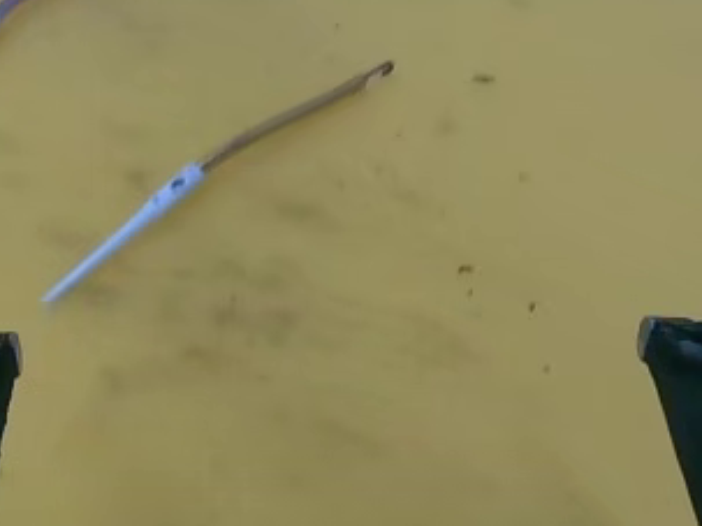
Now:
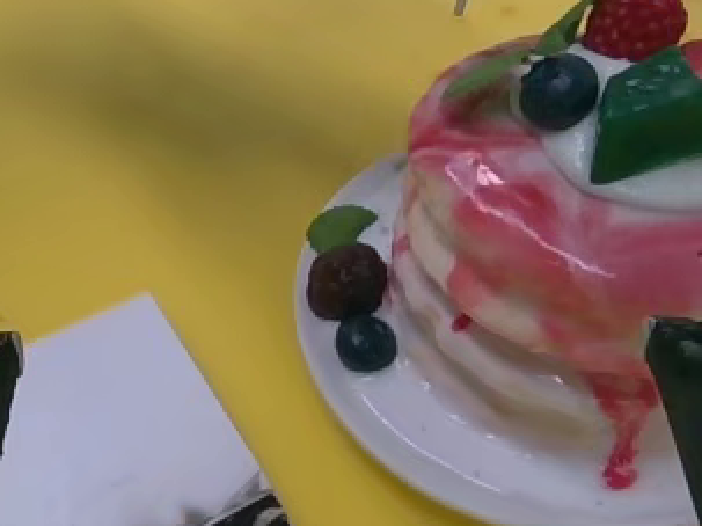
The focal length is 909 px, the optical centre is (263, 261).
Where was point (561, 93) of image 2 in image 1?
out of view
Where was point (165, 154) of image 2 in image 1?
out of view
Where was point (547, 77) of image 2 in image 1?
out of view
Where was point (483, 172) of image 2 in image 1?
out of view
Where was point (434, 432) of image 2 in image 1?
out of view
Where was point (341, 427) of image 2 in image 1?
out of view
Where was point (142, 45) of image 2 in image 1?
out of view
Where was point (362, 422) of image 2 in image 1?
out of view
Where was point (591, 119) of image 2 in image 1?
out of view
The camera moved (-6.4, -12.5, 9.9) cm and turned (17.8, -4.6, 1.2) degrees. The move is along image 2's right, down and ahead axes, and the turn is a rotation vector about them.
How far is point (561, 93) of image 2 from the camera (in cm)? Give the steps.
In image 1: out of view, so can't triangulate
Depth ≈ 16.7 cm
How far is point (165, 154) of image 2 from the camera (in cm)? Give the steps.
In image 1: out of view, so can't triangulate
Depth ≈ 27.5 cm
